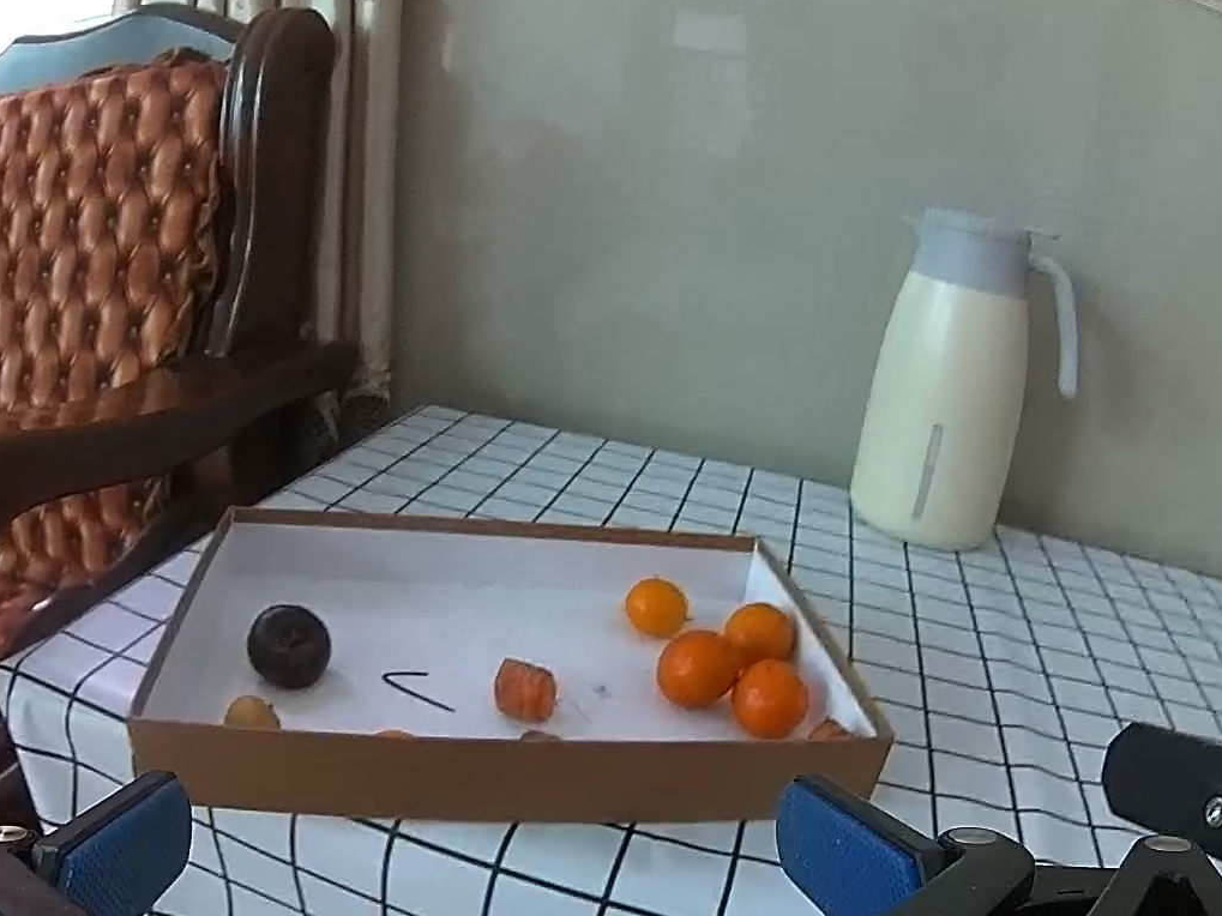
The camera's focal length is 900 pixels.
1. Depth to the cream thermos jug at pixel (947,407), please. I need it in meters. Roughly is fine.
0.63 m.
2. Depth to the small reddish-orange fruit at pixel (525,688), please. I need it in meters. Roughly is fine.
0.43 m.
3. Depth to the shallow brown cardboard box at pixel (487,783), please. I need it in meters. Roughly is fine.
0.37 m.
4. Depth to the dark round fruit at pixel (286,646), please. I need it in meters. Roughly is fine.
0.44 m.
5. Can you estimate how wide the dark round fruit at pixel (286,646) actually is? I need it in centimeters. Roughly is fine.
4 cm.
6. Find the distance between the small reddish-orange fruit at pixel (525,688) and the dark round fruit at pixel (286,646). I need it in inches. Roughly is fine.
5 in.
